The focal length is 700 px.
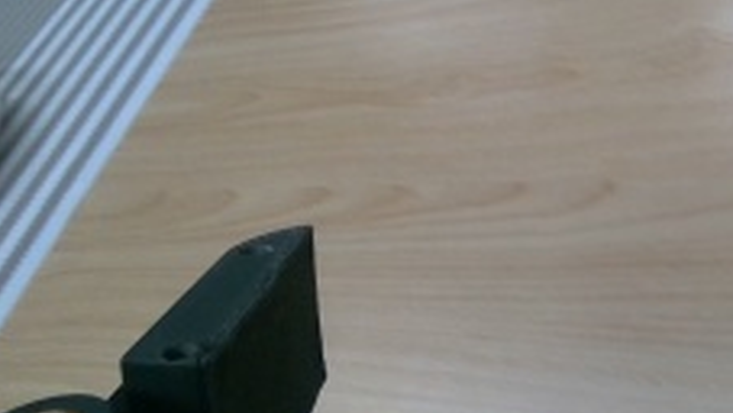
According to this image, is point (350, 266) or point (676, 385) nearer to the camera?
point (676, 385)

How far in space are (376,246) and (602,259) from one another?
8.6 centimetres

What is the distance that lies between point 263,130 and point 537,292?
0.170 meters

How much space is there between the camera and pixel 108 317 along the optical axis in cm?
31.0

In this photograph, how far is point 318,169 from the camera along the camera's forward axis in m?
0.308

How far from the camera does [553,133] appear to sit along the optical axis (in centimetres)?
26.0

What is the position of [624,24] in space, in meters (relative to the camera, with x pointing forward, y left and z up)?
(0.279, -0.107, 0.076)

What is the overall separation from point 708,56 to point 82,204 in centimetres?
29.6

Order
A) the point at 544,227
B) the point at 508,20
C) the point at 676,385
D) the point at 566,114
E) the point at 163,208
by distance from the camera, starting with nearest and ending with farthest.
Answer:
1. the point at 676,385
2. the point at 544,227
3. the point at 566,114
4. the point at 508,20
5. the point at 163,208

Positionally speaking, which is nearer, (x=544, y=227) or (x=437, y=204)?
(x=544, y=227)

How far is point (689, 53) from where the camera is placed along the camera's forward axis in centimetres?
25.3

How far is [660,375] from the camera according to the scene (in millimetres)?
187

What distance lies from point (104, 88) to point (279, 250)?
376 millimetres

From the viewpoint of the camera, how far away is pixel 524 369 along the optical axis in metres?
0.208

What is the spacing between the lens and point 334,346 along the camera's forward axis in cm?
24.7

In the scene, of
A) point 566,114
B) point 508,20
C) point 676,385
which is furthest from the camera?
point 508,20

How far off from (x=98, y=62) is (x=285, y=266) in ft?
1.346

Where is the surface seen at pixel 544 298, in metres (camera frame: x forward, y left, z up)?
(0.220, -0.057, -0.030)

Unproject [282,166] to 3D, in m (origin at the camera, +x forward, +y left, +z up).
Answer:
(0.321, 0.035, 0.018)

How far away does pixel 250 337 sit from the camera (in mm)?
78

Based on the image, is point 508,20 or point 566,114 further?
point 508,20

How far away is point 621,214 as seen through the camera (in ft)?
0.737

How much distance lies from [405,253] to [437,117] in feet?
0.221
